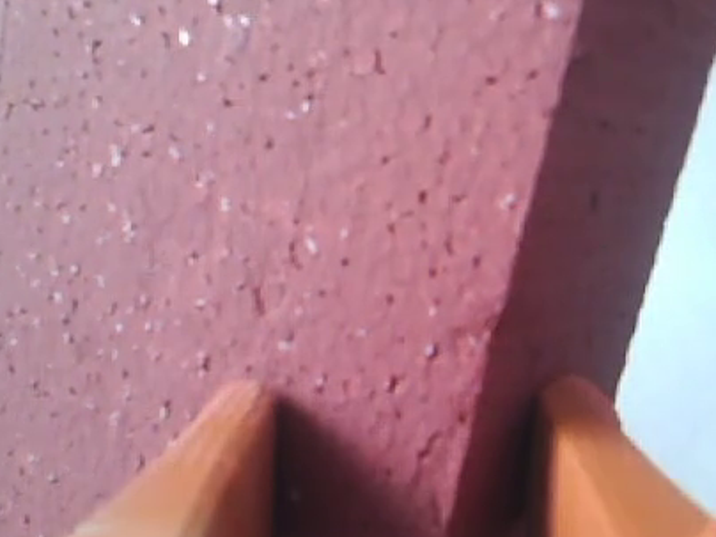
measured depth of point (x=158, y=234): 13.5 cm
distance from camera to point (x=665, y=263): 35.2 cm
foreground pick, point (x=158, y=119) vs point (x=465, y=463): Point (x=465, y=463)
